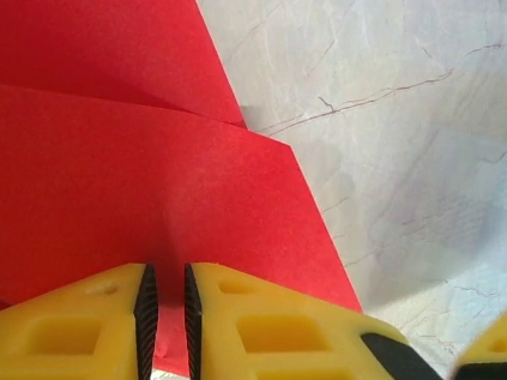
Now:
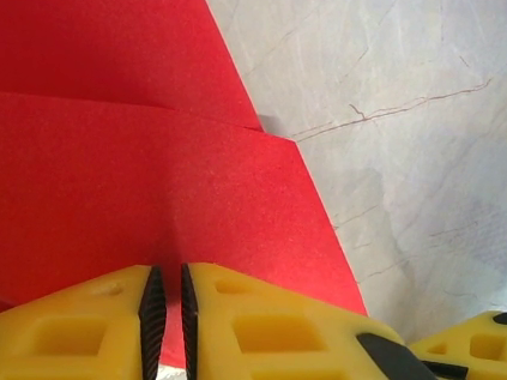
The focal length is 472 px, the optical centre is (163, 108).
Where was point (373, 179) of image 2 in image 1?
[344, 170]
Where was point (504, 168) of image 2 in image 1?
[468, 156]
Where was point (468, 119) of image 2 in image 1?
[432, 108]
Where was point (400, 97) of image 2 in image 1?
[367, 89]
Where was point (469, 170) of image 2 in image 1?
[435, 159]
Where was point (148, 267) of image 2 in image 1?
moved
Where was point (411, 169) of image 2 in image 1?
[381, 159]
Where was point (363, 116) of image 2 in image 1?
[332, 108]
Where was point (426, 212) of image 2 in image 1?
[396, 202]
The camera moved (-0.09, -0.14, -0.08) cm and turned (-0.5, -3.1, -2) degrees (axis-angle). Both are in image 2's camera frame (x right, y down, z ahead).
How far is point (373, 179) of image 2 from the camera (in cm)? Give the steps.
Same point in image 1: (344, 170)
Lens distortion: small
With the camera's turn undone = (344, 170) rotated by (0.5, 3.1, 2) degrees = (371, 174)
Shift in y = 174 - 179 = -5 px, too small to triangulate
Estimated depth ~ 12.5 cm
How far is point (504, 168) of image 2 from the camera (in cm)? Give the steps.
Same point in image 1: (468, 156)
Lens distortion: small
With the camera's turn undone = (468, 156) rotated by (0.5, 3.1, 2) degrees = (503, 165)
Shift in y = 165 - 168 = -3 px, too small to triangulate
Estimated depth ~ 16.9 cm
